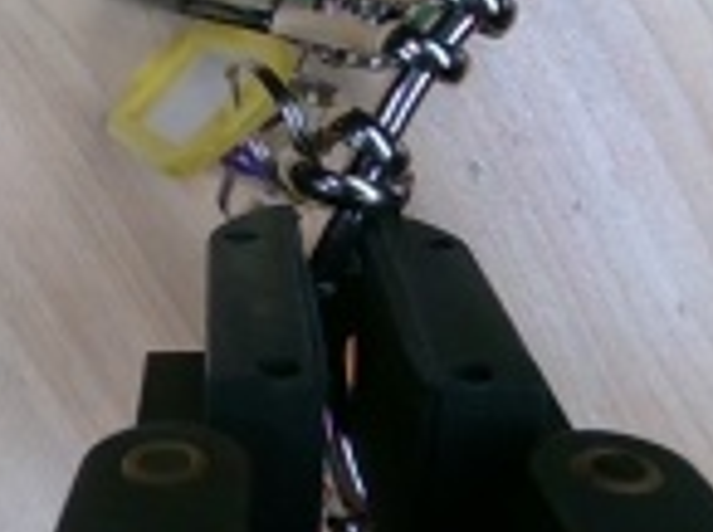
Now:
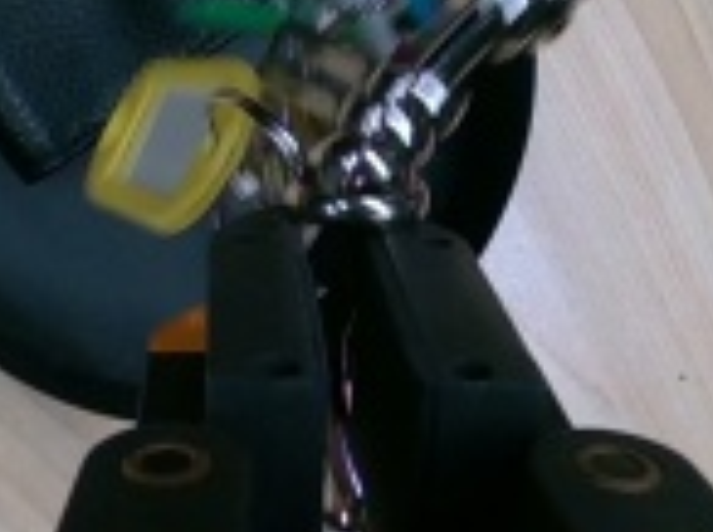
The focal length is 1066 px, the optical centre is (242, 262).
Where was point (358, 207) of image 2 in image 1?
moved
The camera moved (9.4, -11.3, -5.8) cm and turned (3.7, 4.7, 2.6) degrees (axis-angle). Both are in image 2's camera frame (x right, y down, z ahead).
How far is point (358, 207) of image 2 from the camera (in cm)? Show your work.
Same point in image 1: it moved, so can't triangulate
Estimated depth ≈ 11.7 cm
